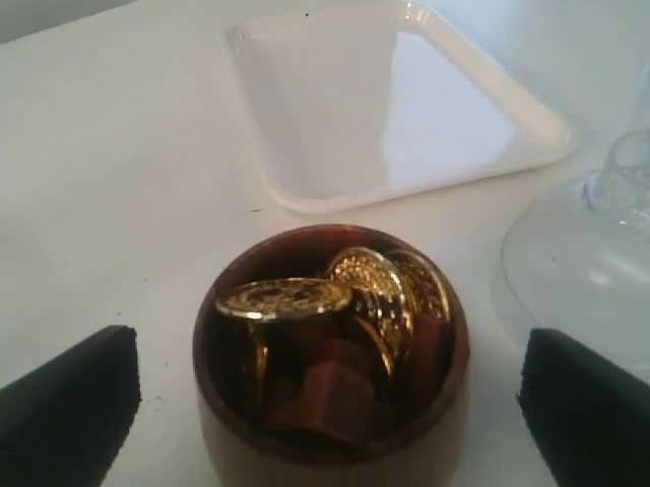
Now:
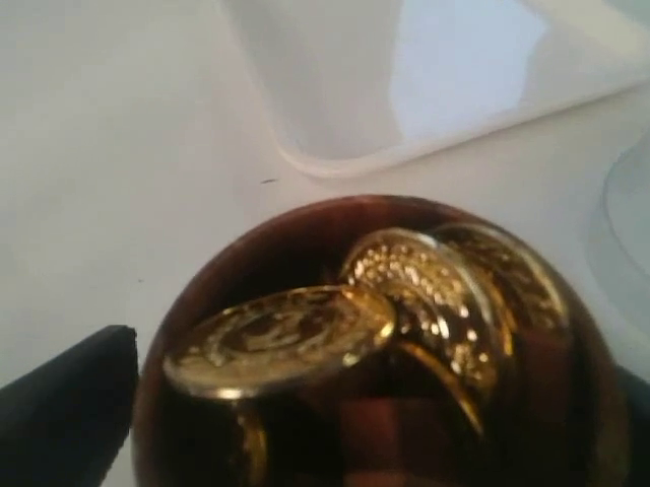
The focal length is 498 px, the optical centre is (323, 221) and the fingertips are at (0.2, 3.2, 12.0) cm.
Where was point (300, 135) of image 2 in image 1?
[285, 177]
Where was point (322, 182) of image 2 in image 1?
[299, 215]
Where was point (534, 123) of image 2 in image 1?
[474, 183]
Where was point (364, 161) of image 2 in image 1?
[334, 201]
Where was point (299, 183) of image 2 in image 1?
[280, 214]
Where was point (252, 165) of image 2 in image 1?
[243, 198]
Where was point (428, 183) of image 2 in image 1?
[385, 221]
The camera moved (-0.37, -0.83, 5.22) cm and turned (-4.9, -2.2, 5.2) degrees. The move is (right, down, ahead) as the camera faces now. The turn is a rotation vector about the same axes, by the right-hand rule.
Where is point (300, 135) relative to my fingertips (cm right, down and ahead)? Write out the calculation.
Match in image 1: (285, 177)
Lens distortion: small
Without the rotation = (285, 177) rotated by (4.9, 2.2, -5.2) degrees = (298, 137)
Shift in x = 298 - 300 = -2 px, too small to triangulate
Depth by eye ≈ 22.1 cm
Right of the camera = (x - centre x) * depth / focal length = (300 - 323) * 22.1 / 498 = -1.0 cm
Down from the camera = (y - centre y) * depth / focal length = (135 - 221) * 22.1 / 498 = -3.8 cm
Offset = (right, down, depth) - fingertips = (-1.0, -3.8, 22.1) - (0.2, 3.2, 12.0) = (-1.2, -7.0, 10.1) cm
Between the fingers? no
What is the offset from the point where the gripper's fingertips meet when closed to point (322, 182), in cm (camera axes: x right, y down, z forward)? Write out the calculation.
Match in image 1: (299, 215)
Lens distortion: small
Without the rotation = (299, 215) rotated by (4.9, 2.2, -5.2) degrees = (316, 174)
Shift in y = 174 - 182 = -8 px, too small to triangulate
Depth by eye ≈ 20.1 cm
Right of the camera = (x - centre x) * depth / focal length = (322 - 323) * 20.1 / 498 = 0.0 cm
Down from the camera = (y - centre y) * depth / focal length = (182 - 221) * 20.1 / 498 = -1.6 cm
Offset = (right, down, depth) - fingertips = (0.0, -1.6, 20.1) - (0.2, 3.2, 12.0) = (-0.2, -4.8, 8.1) cm
Between the fingers? no
